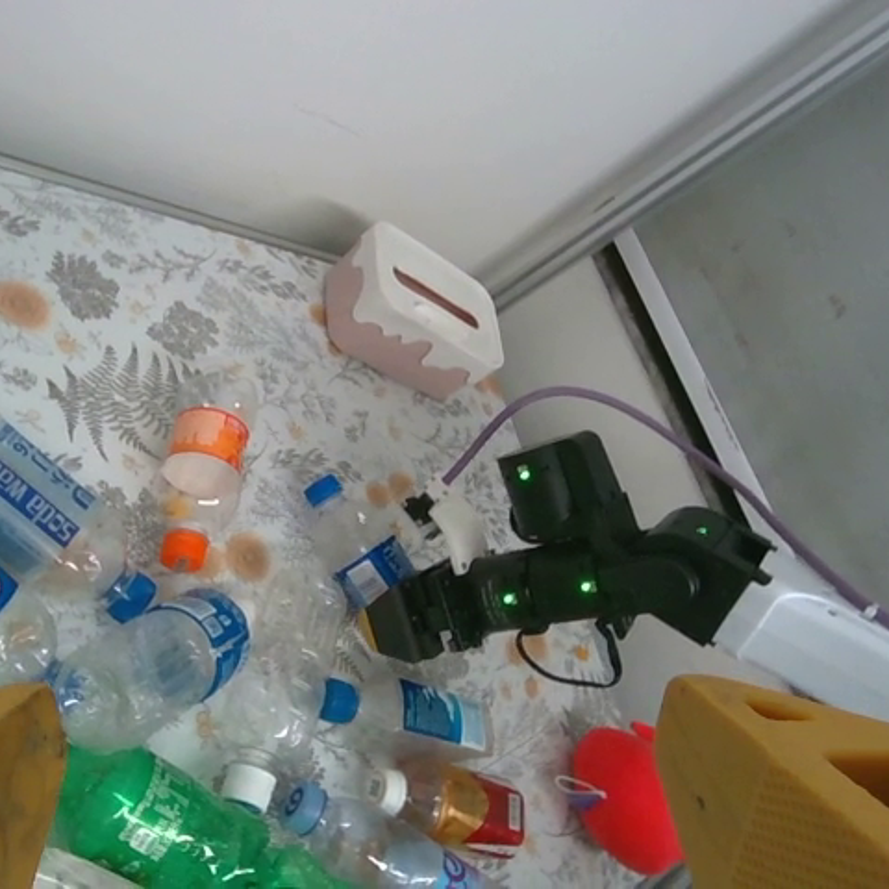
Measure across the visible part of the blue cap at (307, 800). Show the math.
Physical size ≈ 3.2 cm
Opposite edges: (292, 830), (316, 783)
Size in pixels = √((316 - 292)² + (830 - 783)²) = 53 px
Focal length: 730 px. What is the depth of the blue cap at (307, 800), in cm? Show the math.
Depth = focal length · physical size / size in pixels = 730 · 3.2 / 53 = 44.1 cm
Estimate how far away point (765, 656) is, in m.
0.413
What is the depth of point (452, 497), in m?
0.565
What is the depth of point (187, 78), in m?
0.606
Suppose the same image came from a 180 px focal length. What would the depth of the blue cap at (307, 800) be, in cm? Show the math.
Depth = focal length · physical size / size in pixels = 180 · 3.2 / 53 = 10.9 cm
